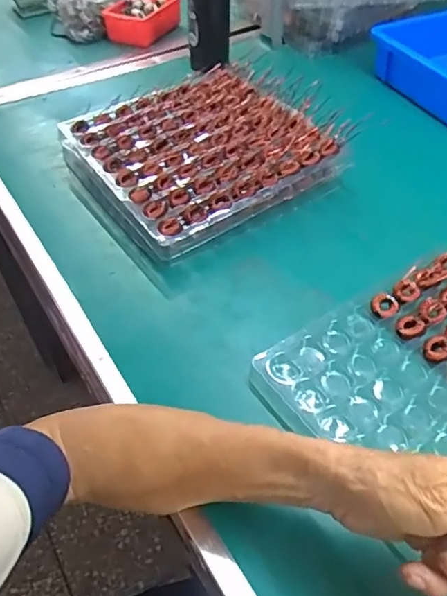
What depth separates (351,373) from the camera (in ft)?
1.583

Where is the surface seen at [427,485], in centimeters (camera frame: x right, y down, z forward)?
(12.1, 11.0, 30.3)

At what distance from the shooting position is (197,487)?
1.208 ft

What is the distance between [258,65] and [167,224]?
0.343 meters

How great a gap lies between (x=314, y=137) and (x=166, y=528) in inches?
32.42

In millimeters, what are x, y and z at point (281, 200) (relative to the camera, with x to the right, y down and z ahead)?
(70, -119, 620)

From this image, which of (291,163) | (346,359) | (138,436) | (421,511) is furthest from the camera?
(291,163)

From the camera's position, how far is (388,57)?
836mm

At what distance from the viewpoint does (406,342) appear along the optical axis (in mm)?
496

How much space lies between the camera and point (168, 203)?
22.93 inches

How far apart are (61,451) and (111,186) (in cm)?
34.6

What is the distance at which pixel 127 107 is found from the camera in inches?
27.19

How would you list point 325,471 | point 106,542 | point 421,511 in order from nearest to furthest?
point 421,511 < point 325,471 < point 106,542

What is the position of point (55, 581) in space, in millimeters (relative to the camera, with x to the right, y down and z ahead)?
(-322, 539, 993)

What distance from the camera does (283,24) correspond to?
3.169 ft

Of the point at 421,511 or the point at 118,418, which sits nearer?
the point at 421,511

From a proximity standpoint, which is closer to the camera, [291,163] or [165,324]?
[165,324]

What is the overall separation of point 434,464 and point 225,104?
0.543 m

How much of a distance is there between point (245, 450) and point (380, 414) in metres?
0.156

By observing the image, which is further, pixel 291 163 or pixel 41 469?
pixel 291 163

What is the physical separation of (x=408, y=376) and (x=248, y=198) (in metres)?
0.258

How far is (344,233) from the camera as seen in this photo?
633 millimetres

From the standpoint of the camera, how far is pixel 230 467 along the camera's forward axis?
35.9cm
